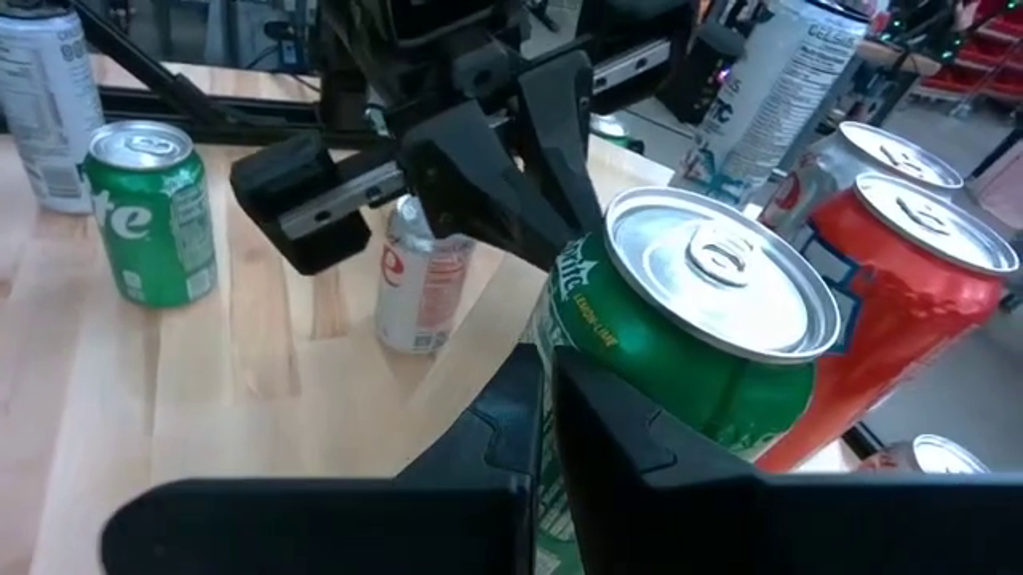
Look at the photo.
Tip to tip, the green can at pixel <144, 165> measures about 5.0 inches.
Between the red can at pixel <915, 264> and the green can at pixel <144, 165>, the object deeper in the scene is the green can.
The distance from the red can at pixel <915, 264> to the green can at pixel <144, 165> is 14.9 inches.
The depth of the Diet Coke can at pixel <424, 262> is 13.5 inches.
